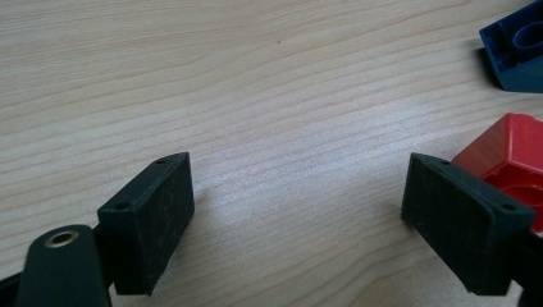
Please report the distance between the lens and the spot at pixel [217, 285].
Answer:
3.6 in
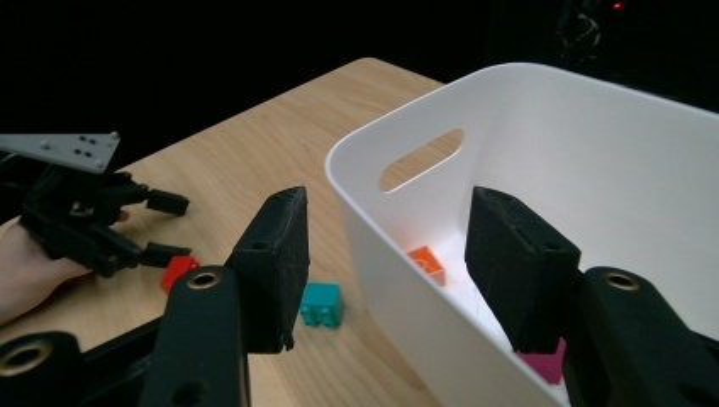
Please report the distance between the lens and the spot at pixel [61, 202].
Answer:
11.9 in
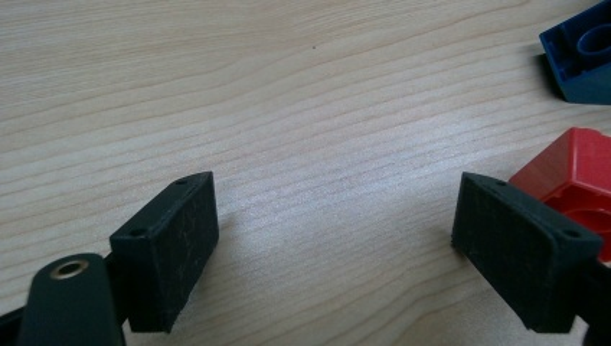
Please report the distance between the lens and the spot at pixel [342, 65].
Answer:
5.5 in
